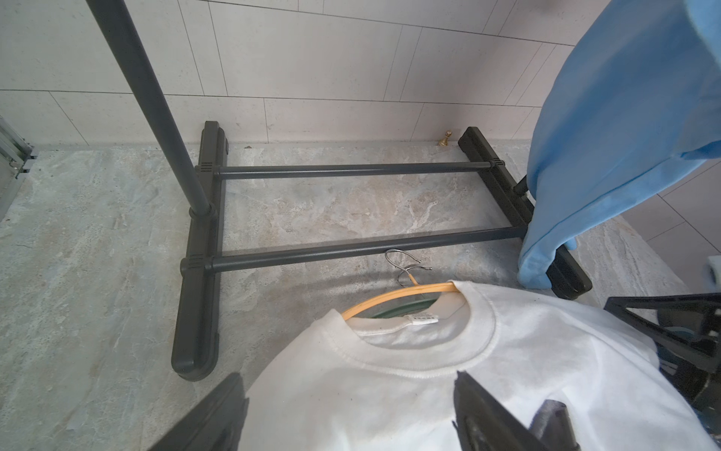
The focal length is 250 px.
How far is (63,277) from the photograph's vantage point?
0.973 feet

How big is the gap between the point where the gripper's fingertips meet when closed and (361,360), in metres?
0.096

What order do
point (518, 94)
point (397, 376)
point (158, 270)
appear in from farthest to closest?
point (518, 94) > point (158, 270) > point (397, 376)

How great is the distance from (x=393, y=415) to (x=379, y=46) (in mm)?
486

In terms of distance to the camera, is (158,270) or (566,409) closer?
(566,409)

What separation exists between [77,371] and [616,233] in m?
0.875

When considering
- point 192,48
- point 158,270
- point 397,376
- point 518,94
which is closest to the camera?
point 397,376

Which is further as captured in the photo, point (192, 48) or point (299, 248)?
point (192, 48)

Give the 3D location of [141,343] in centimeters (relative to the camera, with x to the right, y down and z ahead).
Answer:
(-22.9, 10.9, 27.6)

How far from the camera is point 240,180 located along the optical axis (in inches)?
16.61

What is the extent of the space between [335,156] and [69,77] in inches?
15.97

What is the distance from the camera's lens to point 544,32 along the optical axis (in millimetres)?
466

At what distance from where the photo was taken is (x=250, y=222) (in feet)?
1.254

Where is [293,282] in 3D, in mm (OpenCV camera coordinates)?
(-78, 58, 343)

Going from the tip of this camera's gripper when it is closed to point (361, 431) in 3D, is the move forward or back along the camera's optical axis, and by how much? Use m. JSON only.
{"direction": "forward", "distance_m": 0.060}

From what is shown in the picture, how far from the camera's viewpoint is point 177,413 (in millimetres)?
252

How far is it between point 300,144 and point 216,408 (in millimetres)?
480

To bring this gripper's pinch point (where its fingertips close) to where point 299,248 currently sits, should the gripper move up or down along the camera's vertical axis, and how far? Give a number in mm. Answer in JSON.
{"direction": "up", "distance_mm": 34}

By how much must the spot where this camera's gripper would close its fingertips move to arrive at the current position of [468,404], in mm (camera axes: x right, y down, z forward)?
(38, 0, -14)

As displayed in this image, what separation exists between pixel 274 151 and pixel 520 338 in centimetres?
45.3

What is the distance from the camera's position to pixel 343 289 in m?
0.350

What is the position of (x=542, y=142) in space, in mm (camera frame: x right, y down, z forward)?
(284, -131, 372)

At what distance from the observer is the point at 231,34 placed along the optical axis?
0.374m

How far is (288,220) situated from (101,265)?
23.2 centimetres

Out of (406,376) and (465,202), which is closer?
(406,376)

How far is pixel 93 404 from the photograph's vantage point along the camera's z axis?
0.243 metres

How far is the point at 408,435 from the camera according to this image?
6.17 inches
